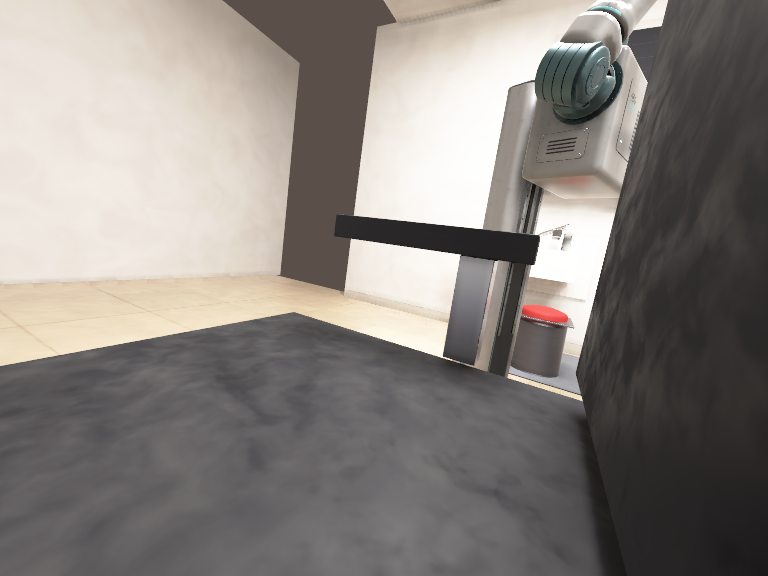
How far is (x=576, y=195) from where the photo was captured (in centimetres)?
82.5

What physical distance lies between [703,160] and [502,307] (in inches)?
29.38

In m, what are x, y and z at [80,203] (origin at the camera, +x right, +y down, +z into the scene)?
(-2.582, -0.719, 2.611)

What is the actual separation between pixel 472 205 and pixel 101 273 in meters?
3.529

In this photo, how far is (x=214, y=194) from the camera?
359.8 centimetres

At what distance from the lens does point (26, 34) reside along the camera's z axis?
2.194m

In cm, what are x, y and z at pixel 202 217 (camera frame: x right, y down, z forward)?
(-208.6, -81.0, 352.9)

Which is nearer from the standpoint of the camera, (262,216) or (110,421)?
(110,421)

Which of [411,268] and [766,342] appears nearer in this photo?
[766,342]

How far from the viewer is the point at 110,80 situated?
2626 millimetres

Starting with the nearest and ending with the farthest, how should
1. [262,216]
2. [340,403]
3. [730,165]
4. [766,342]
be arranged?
[766,342]
[730,165]
[340,403]
[262,216]

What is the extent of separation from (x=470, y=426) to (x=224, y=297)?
3.032m

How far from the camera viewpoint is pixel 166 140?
10.076 ft

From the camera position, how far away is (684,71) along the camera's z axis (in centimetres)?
20.1

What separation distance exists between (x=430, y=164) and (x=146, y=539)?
336.4cm

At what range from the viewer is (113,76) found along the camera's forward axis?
2.638 meters

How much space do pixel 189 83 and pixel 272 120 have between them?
1073 mm

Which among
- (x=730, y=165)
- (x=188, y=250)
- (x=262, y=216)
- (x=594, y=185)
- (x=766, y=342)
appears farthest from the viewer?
(x=262, y=216)

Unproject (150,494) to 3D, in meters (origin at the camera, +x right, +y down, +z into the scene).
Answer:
(-0.136, 0.120, 0.178)

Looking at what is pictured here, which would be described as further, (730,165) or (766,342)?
(730,165)

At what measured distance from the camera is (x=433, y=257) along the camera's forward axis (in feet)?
10.516

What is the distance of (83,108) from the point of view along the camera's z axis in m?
2.517

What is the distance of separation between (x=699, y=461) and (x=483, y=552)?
0.128m
